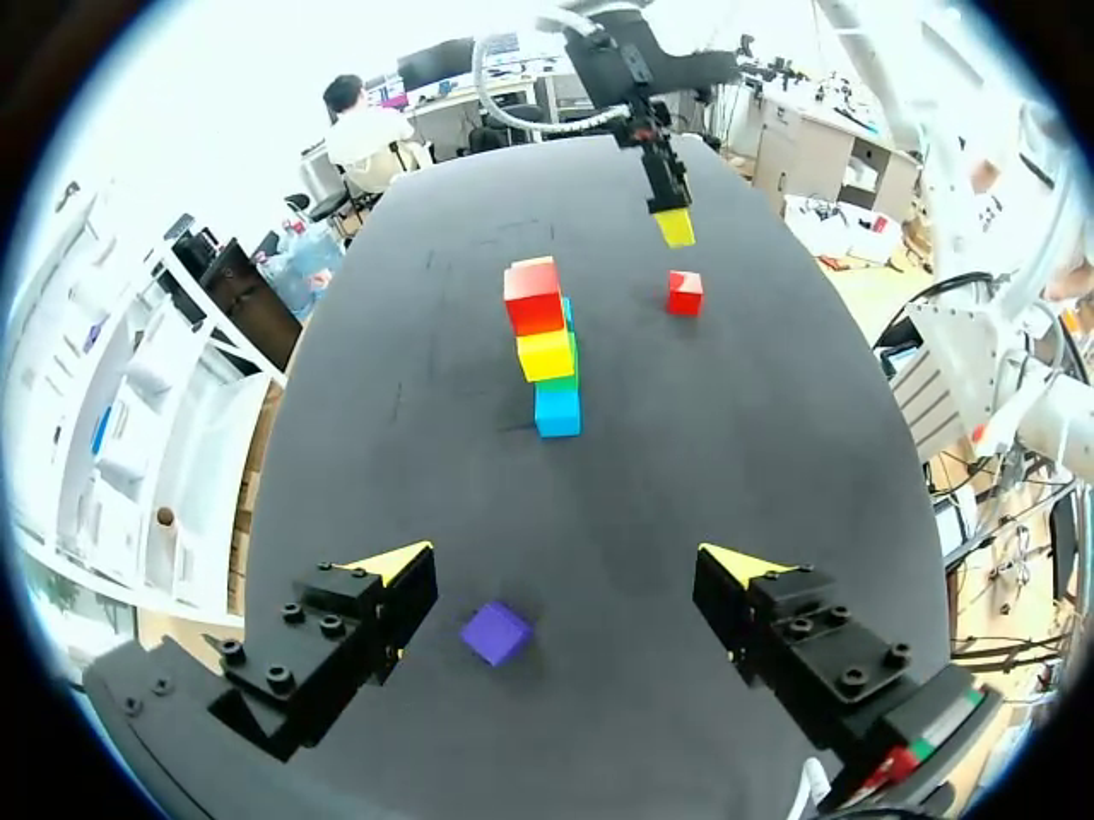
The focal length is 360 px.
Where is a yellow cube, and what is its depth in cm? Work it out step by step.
Position in the image: (544, 354)
Edge pixels: (521, 361), (571, 351)
Size in the image = sqrt((571 - 521)^2 + (361 - 351)^2) = 51 px
True size ≈ 3.0 cm
Depth = focal length * true size / size in the image = 360 * 3.0 / 51 = 21.2 cm
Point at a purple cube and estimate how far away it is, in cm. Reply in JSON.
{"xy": [496, 632], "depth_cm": 18.7}
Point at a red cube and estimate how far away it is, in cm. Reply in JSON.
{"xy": [686, 286], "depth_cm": 30.3}
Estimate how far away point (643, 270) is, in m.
0.360
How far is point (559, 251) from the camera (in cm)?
39.0
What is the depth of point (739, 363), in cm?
29.3
